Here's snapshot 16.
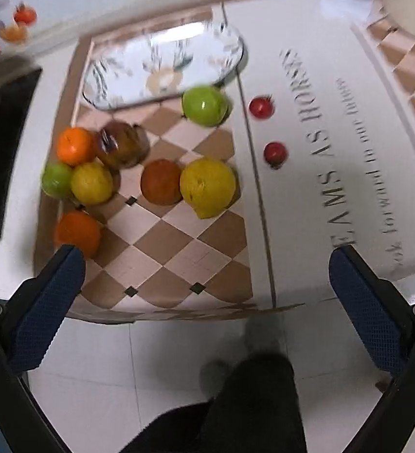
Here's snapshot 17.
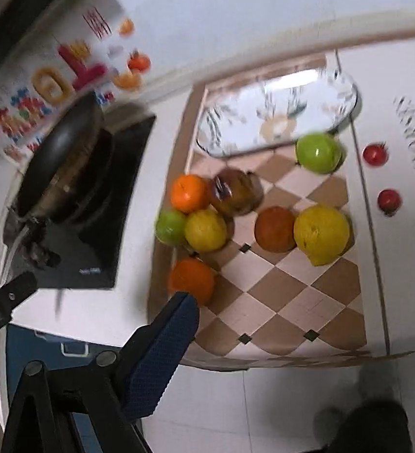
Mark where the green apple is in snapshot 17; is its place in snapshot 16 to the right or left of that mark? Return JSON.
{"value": "left"}
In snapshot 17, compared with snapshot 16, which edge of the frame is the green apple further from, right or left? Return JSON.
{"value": "left"}
